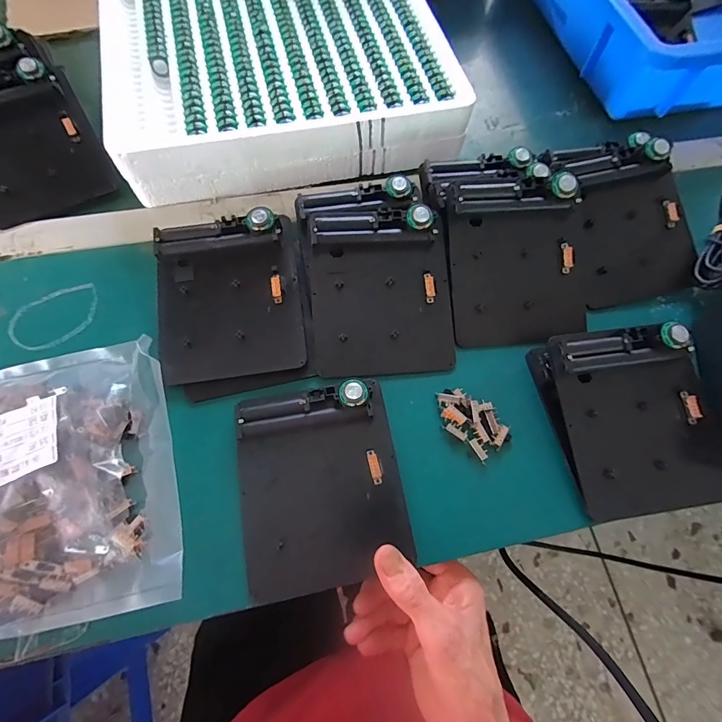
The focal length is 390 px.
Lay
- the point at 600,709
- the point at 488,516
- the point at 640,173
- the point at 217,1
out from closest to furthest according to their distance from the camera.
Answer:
the point at 488,516 < the point at 640,173 < the point at 217,1 < the point at 600,709

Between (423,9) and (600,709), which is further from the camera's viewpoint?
(600,709)

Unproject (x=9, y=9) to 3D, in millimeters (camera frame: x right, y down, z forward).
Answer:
(-413, -413, 458)

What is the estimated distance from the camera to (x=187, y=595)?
23.6cm

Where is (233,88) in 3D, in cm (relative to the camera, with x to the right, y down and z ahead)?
(-11.6, -24.8, 35.6)

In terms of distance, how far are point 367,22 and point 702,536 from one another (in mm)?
1337

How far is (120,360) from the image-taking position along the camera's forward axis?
0.936 ft

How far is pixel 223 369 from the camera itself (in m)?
0.294

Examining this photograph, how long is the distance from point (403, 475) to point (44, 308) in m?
0.317

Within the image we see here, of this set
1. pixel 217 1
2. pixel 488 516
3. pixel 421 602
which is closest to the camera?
pixel 421 602

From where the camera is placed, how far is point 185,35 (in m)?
0.382

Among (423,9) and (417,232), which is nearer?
(417,232)

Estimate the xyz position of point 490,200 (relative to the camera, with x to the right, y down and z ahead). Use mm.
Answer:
(101, -125, 305)

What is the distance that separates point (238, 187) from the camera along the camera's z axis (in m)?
0.366

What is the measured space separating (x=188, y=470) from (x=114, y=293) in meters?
0.163

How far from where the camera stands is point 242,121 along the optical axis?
1.118ft

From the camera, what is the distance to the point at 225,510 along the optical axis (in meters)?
0.264

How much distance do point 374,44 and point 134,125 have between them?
0.244 meters

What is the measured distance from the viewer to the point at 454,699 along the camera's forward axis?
221 mm

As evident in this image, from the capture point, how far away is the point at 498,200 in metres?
0.305

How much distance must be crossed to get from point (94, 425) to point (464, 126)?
1.324 feet

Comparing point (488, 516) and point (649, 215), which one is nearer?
point (488, 516)

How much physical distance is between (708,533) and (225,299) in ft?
4.372
